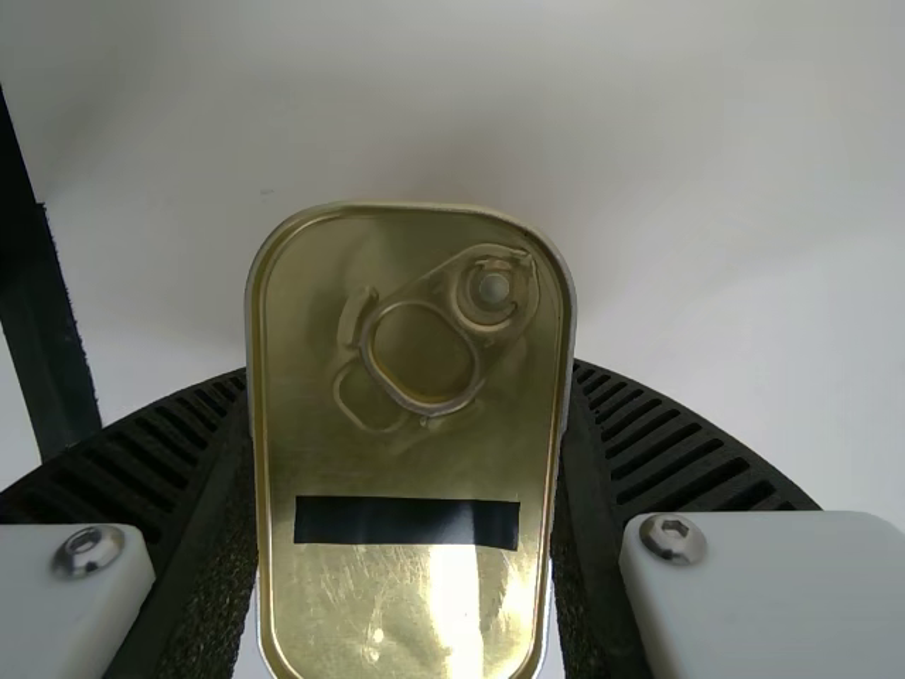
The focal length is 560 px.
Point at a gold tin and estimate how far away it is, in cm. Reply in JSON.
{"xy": [413, 326], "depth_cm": 8.9}
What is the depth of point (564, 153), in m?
0.151
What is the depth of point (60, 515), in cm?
7.1
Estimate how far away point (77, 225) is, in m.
0.147
